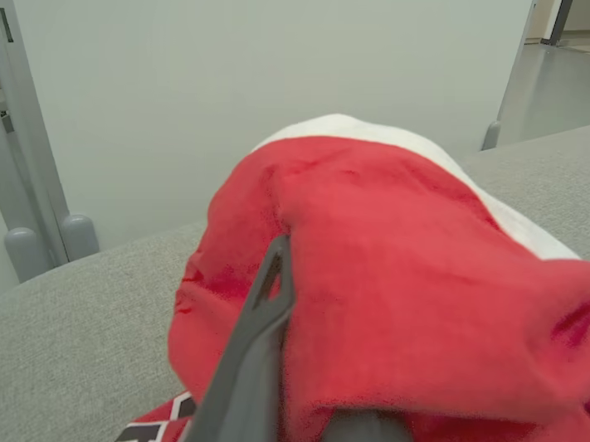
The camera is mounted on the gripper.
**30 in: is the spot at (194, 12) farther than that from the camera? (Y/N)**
N

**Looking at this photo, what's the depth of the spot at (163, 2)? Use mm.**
~461 mm

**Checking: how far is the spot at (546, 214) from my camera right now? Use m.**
~0.332 m

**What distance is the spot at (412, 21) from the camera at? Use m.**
~0.665 m

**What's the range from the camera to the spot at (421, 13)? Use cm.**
~66.6 cm

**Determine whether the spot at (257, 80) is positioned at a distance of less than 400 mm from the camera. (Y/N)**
N

